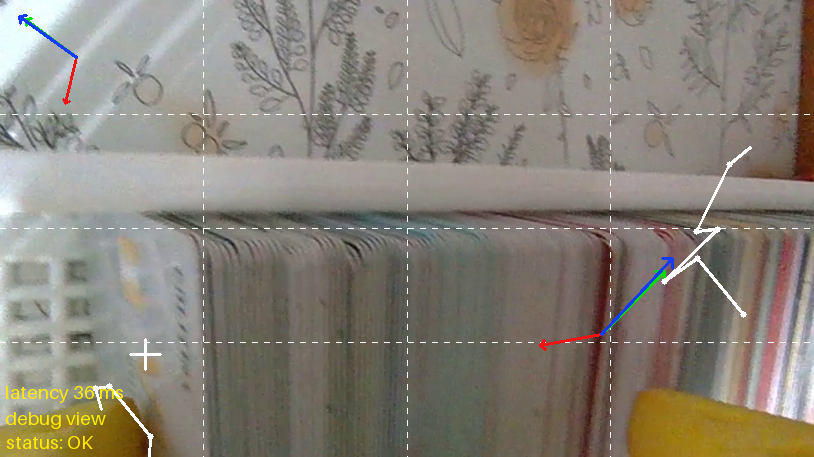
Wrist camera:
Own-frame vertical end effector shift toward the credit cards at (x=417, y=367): up
